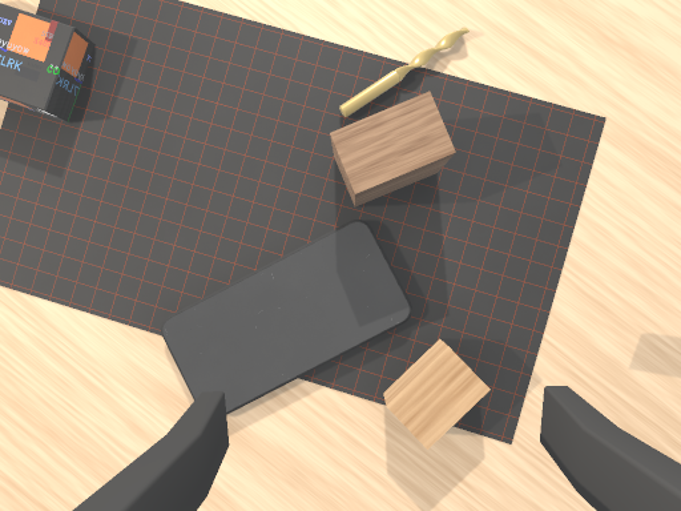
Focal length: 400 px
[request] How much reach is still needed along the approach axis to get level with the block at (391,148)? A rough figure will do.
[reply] 10 centimeters
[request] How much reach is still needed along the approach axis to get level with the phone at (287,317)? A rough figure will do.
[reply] 12 centimeters
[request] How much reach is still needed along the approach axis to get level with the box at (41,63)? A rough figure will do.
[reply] 14 centimeters
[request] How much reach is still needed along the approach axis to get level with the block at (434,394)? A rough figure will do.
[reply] 9 centimeters
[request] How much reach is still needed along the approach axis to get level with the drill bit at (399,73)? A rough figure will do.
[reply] 15 centimeters
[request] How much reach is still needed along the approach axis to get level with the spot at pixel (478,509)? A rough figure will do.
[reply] 10 centimeters
